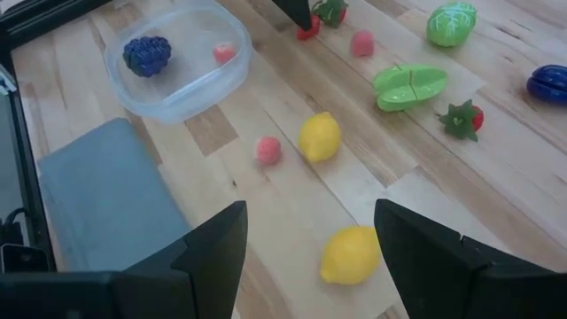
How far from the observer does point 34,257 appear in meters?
0.273

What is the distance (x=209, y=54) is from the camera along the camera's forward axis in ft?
1.315

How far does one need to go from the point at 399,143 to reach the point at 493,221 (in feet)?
0.359

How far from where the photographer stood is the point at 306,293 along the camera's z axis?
0.248 m

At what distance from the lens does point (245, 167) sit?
1.034ft

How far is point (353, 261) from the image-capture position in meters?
0.223

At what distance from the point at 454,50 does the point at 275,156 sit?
25.7cm

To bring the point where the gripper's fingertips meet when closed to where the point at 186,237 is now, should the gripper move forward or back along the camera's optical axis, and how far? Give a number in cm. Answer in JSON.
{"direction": "back", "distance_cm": 3.4}

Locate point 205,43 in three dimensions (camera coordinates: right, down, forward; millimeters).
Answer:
(-114, -168, 412)

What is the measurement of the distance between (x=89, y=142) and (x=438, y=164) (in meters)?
0.385

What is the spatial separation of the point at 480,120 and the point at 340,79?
0.511ft

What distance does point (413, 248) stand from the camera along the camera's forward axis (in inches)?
3.12

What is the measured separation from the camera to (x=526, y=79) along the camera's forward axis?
316 millimetres

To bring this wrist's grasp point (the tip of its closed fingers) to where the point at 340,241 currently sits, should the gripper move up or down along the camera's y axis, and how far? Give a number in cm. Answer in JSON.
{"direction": "down", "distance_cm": 4.6}

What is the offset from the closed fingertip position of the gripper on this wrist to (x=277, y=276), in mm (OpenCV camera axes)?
(-17, 85, 149)

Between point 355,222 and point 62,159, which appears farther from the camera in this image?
point 62,159

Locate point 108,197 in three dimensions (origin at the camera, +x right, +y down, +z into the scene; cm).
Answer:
(-18.7, 3.8, 30.4)

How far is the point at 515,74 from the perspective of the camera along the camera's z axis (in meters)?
0.321

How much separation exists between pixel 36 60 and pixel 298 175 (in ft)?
1.560

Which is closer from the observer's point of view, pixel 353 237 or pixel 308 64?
pixel 353 237

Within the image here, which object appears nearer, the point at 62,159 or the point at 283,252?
the point at 283,252

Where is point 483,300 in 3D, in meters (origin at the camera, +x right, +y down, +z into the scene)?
(0.039, 0.027, 0.056)

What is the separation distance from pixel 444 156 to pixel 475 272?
0.263 metres

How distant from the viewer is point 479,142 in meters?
0.290

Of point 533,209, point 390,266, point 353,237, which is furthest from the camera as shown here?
point 533,209

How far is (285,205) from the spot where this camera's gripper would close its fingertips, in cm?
18.1

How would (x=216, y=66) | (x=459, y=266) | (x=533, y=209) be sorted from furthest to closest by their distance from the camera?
(x=216, y=66) → (x=533, y=209) → (x=459, y=266)
